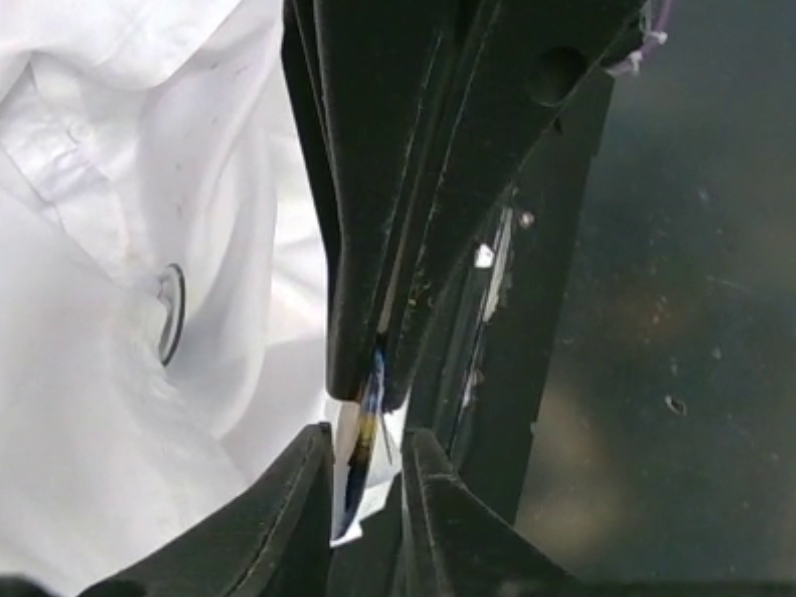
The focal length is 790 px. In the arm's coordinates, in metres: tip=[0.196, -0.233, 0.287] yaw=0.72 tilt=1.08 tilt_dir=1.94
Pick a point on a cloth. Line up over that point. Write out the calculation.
Cloth: pixel (21, 95)
Spot straight below the gripper: (365, 444)
Error right in the image: about -0.038 m
Error up in the image: about 0.157 m
Image right, in the arm's axes = (cos(yaw), sin(yaw)) = (cos(0.72), sin(0.72)) = (0.752, 0.659)
Image up, in the arm's axes = (-sin(yaw), cos(yaw)) = (-0.659, 0.752)
Move = error right * image right + error up * image up = -0.038 * (0.752, 0.659) + 0.157 * (-0.659, 0.752) = (-0.132, 0.093) m
New position = tip + move = (0.196, -0.233) + (-0.132, 0.093) = (0.064, -0.140) m
Distance to move = sqrt((-0.132)^2 + 0.093^2) = 0.161 m
Lined up before the move (within 0.02 m)? 0.161 >= 0.02, so no
